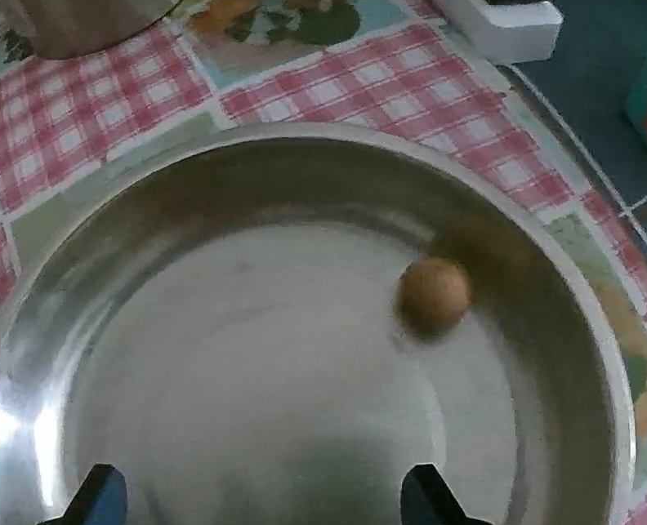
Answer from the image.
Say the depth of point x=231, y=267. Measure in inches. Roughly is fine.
Approximately 8in.

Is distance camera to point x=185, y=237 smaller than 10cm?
no

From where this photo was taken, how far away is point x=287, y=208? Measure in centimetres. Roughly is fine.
It's roughly 20cm from the lens.

